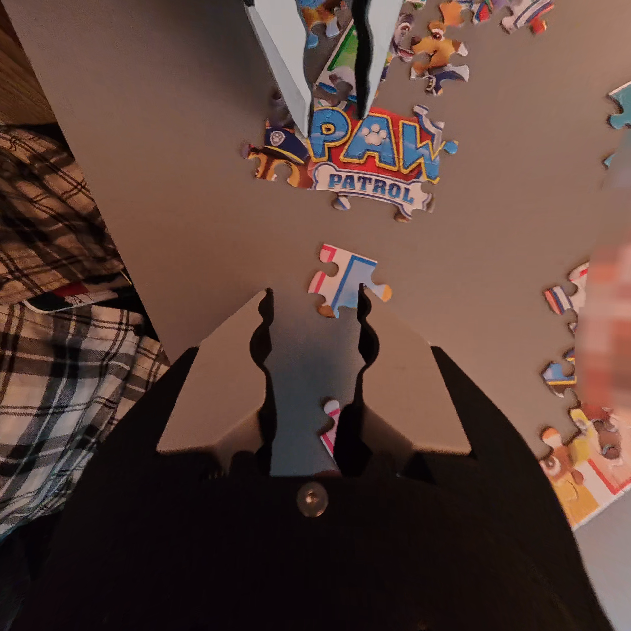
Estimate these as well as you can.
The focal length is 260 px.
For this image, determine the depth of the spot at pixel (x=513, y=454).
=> 2.4 in
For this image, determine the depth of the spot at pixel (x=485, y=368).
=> 6.2 in
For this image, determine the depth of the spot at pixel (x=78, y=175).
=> 11.1 in
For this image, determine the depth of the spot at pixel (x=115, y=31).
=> 7.0 in
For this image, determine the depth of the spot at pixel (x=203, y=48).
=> 7.0 in
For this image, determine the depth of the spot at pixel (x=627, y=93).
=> 7.1 in
